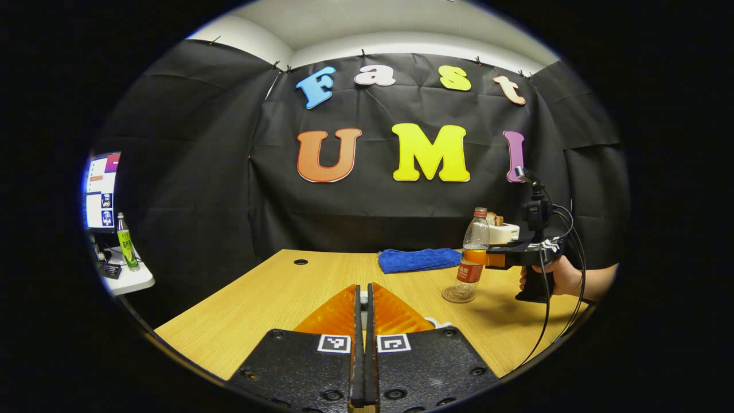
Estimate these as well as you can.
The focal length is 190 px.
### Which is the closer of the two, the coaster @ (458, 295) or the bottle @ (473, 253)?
The bottle.

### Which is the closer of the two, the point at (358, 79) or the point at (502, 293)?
The point at (502, 293).

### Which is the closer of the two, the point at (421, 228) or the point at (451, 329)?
The point at (451, 329).

